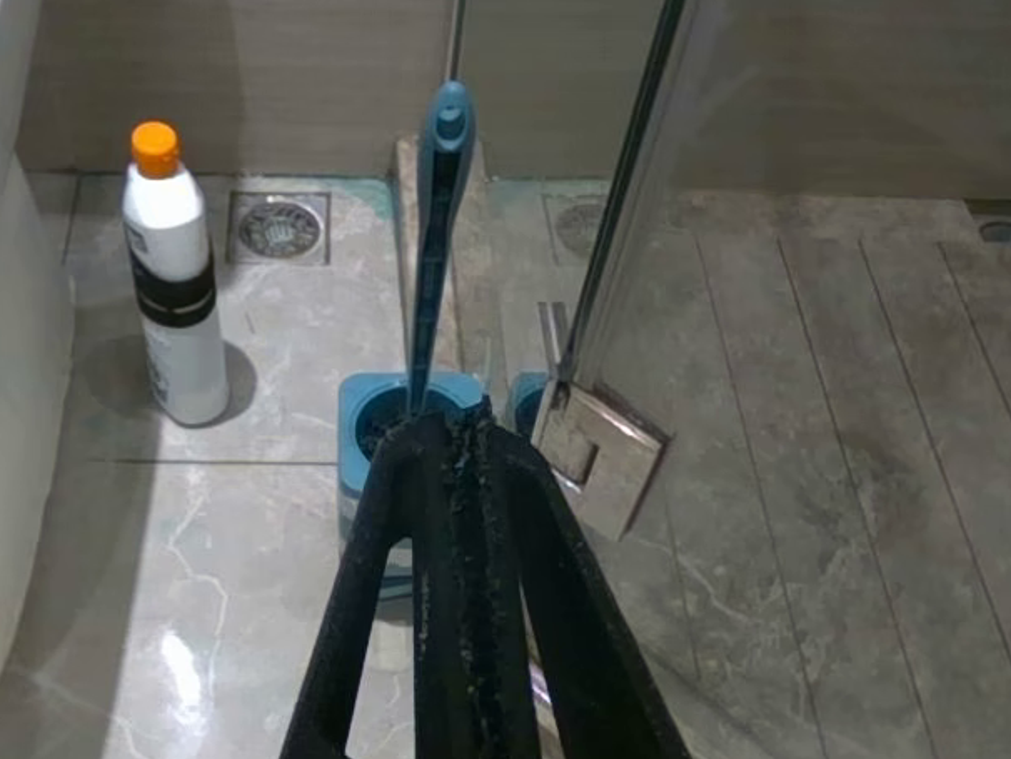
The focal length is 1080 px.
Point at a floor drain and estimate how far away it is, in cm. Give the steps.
Location: (274, 216)
Endpoints: (232, 228), (324, 228)
Size in the image = 324 − 232 = 92 px
Actual size ≈ 9.2 cm
Depth = focal length × actual size / size in the image = 1080 × 9.2 / 92 = 108.0 cm
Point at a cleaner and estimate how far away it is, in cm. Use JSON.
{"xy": [164, 199], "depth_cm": 75.5}
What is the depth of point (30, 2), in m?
0.637
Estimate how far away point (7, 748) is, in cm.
79.2
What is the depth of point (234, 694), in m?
0.820
